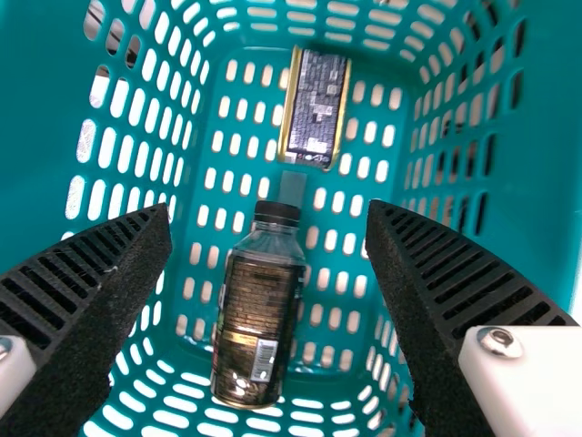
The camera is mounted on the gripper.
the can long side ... 9.4 centimeters
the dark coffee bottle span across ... 6.5 centimeters
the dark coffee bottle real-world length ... 16.7 centimeters
